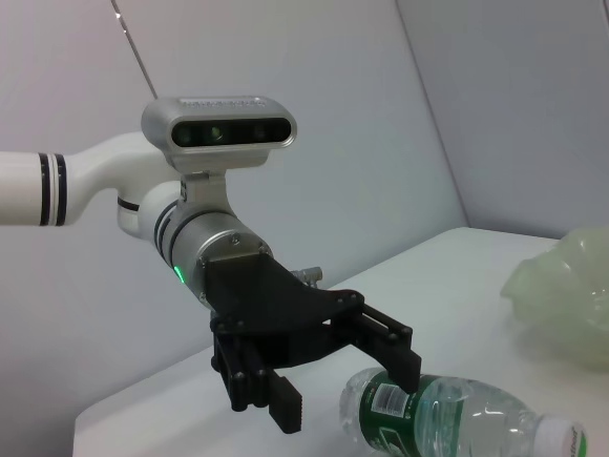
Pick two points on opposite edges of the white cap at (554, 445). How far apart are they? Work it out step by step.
True span ~ 2.8 cm
Opposite edges: (535, 441), (586, 453)
Span in pixels = sqrt((586 - 535)**2 + (453 - 441)**2) = 52 px
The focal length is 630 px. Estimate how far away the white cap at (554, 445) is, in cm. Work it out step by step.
Distance = focal length * true span / span in pixels = 630 * 2.8 / 52 = 33.9 cm
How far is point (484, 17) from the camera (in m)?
0.74
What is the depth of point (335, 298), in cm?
36.8
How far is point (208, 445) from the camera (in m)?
0.60
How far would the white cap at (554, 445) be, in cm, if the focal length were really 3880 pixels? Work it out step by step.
Distance = focal length * true span / span in pixels = 3880 * 2.8 / 52 = 208.9 cm
